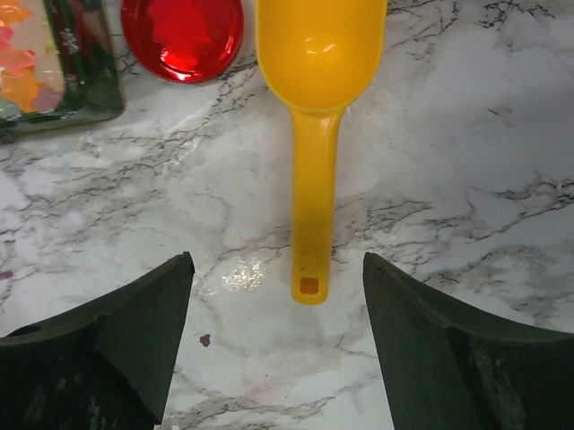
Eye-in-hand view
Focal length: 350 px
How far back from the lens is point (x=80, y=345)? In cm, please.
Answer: 7.1 cm
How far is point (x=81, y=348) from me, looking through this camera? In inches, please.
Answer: 2.8 in
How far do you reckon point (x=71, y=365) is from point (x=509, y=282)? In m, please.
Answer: 0.244 m
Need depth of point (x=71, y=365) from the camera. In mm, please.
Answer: 68 mm
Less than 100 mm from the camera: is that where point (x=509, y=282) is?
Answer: No
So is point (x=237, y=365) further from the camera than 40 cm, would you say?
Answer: No
